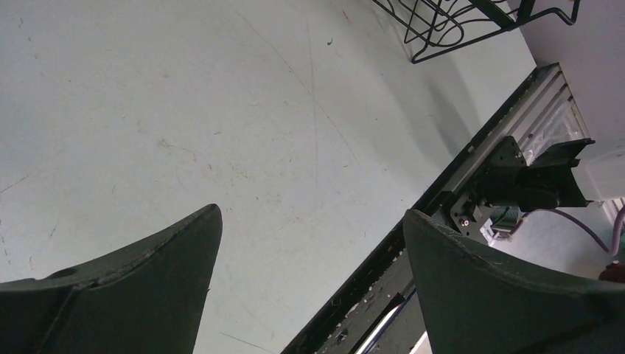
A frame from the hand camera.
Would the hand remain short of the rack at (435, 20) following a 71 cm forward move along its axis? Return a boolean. False
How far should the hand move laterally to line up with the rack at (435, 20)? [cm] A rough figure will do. Right by 18 cm
